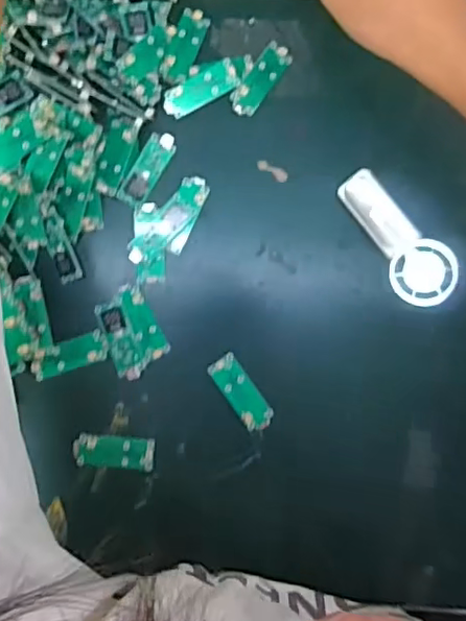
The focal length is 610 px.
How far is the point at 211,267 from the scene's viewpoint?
0.402 metres

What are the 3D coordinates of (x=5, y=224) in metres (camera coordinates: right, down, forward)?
(-0.145, -0.055, 0.379)

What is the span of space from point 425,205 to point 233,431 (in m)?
0.195

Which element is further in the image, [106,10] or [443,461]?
[443,461]

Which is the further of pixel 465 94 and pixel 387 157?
pixel 387 157

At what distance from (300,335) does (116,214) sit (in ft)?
0.488

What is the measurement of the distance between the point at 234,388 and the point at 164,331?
59 mm

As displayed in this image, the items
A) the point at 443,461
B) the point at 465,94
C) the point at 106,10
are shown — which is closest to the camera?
the point at 465,94

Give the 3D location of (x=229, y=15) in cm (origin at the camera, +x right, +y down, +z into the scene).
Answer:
(-0.2, -20.0, 39.6)

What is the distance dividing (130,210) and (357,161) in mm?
155

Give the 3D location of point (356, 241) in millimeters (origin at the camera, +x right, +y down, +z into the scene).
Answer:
(81, -45, 398)

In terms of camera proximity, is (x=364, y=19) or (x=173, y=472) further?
(x=173, y=472)

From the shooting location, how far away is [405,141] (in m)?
0.404

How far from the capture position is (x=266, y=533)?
0.443 m

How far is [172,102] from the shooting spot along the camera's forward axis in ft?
1.282

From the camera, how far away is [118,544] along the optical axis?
405mm

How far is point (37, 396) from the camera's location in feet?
1.293

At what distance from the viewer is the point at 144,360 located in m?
0.396

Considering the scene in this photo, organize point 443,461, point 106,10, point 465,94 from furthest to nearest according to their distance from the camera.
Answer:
point 443,461
point 106,10
point 465,94

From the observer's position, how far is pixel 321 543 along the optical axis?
439mm

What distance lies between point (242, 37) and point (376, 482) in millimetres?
316

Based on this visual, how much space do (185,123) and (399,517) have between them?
0.297 m

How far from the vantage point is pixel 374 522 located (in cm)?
43.0
